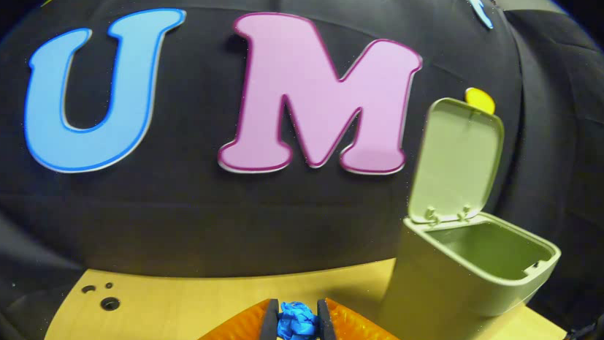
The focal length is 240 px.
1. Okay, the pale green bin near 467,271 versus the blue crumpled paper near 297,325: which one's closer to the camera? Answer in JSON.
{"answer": "blue crumpled paper"}
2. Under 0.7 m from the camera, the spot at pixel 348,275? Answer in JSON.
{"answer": true}
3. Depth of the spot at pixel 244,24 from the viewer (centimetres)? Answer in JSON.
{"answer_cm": 30}
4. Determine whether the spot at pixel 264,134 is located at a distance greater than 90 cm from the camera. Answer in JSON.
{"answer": false}
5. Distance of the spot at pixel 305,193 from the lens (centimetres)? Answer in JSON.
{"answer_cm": 42}
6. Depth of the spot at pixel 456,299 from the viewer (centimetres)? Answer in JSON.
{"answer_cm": 16}
